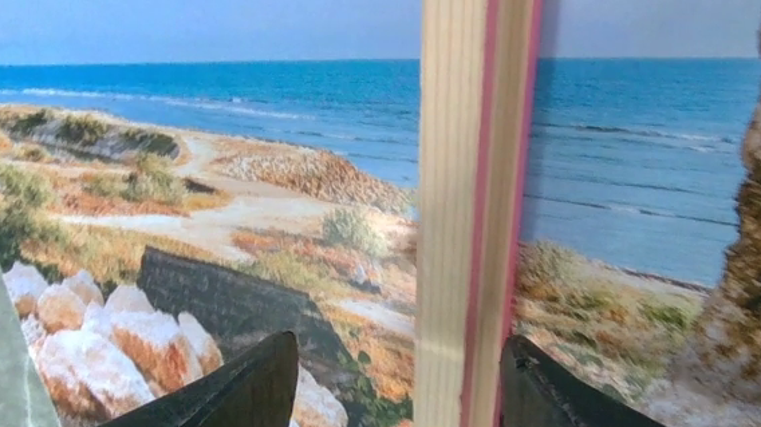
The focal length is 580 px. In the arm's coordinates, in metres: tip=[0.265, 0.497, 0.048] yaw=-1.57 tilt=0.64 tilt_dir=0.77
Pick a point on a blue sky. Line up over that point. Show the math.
Blue sky: at (46, 8)
Spot straight below the gripper: (427, 319)
Gap right in the picture ≈ -0.143 m
Gap up in the picture ≈ 0.079 m
Picture right, in the arm's axes = (cos(yaw), sin(yaw)) = (cos(-1.57), sin(-1.57)) = (0.001, -1.000)
Picture up, in the arm's axes = (-sin(yaw), cos(yaw)) = (1.000, 0.001)
Move = gap right · picture right + gap up · picture up = -0.143 · (0.001, -1.000) + 0.079 · (1.000, 0.001) = (0.079, 0.143) m
Target = tip + move = (0.265, 0.497) + (0.079, 0.143) = (0.344, 0.640) m
Distance to move = √(0.079² + 0.143²) = 0.163 m
Already lined up (within 0.02 m)? 0.163 ≥ 0.02, so no
